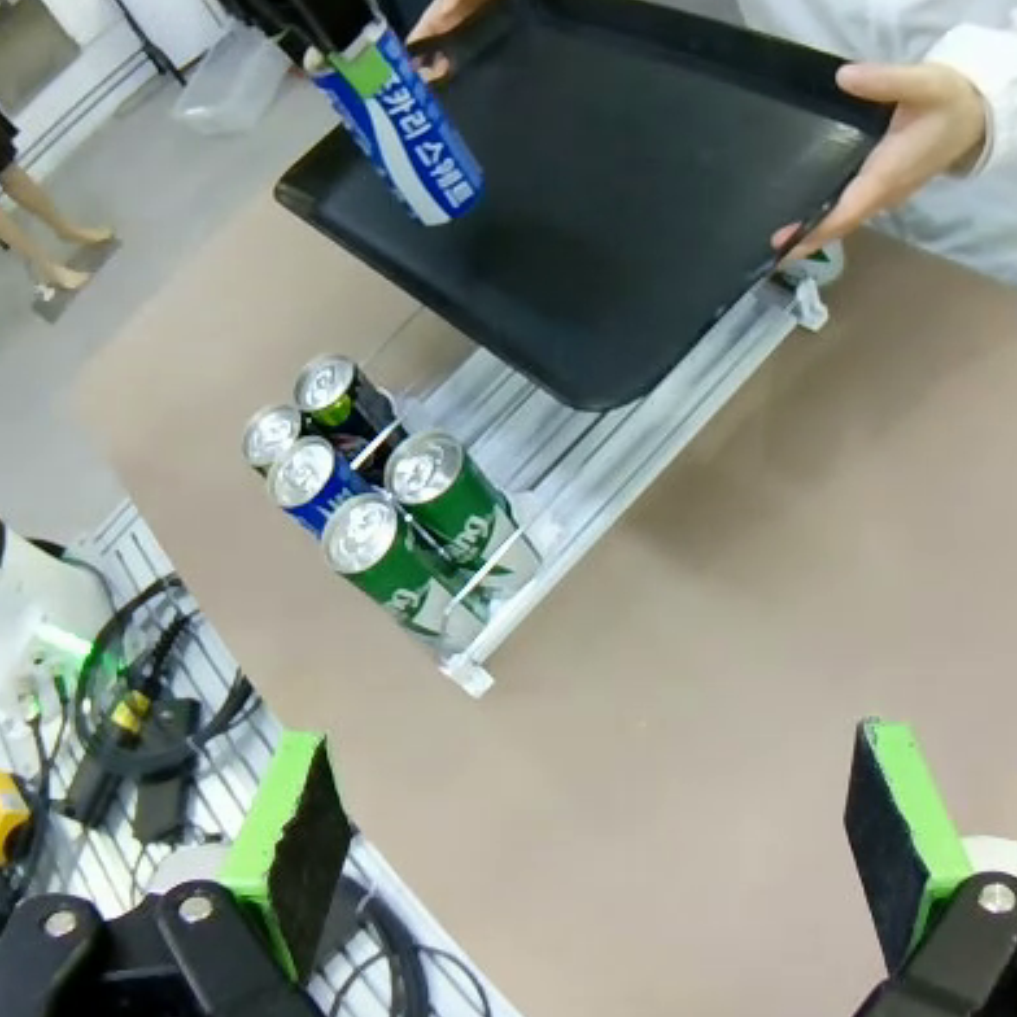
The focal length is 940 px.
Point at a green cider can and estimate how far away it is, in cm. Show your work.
Location: (434, 476)
Edges: (433, 539), (495, 487)
Span in the image = sqrt((495 - 433)^2 + (539 - 487)^2) = 81 px
True span ≈ 4.9 cm
Distance = focal length * true span / span in the image = 940 * 4.9 / 81 = 56.9 cm
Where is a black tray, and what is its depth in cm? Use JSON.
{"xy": [647, 138], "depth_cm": 60.9}
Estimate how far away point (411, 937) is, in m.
0.670
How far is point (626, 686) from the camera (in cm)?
58.4
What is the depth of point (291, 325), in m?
0.898
